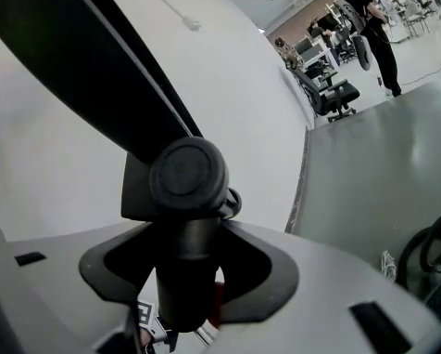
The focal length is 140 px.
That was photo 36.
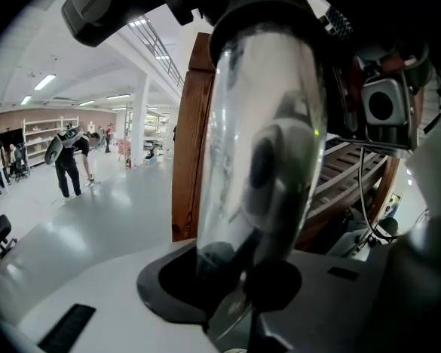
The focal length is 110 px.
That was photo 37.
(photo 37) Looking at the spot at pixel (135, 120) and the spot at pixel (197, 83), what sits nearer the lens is the spot at pixel (197, 83).
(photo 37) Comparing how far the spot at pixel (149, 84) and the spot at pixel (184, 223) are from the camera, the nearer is the spot at pixel (184, 223).
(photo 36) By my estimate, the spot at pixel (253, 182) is 636 mm from the camera.
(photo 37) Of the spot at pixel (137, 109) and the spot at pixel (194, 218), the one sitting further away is the spot at pixel (137, 109).
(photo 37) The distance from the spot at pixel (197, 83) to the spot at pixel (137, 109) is 3049 mm.
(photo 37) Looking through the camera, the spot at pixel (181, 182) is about 356 mm away.
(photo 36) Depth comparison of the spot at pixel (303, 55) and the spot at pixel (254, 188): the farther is the spot at pixel (303, 55).
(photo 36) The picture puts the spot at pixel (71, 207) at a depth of 205 mm.
